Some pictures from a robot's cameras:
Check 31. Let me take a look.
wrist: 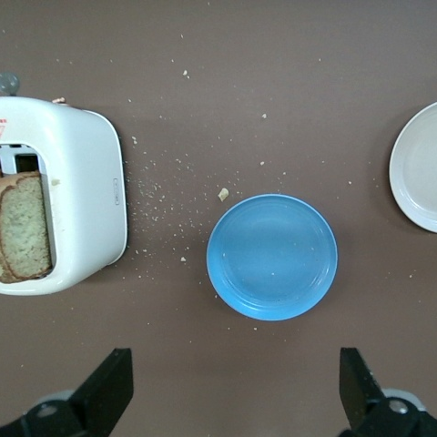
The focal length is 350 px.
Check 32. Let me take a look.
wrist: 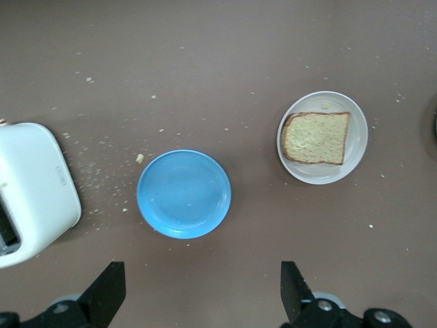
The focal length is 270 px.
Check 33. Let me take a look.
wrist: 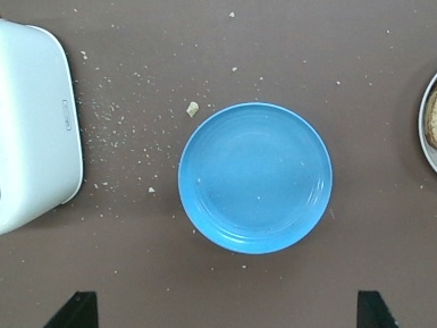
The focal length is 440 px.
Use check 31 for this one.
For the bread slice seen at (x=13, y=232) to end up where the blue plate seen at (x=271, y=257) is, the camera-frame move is 25.9 centimetres right, 4.5 centimetres down and 21.4 centimetres forward.
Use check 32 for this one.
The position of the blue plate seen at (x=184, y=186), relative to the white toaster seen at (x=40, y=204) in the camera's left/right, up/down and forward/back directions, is 22.4 centimetres right, 2.1 centimetres up and 13.9 centimetres forward.
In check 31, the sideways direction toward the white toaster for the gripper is left.
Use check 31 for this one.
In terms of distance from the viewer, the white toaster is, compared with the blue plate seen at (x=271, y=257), closer.
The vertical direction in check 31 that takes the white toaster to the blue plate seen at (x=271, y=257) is down.
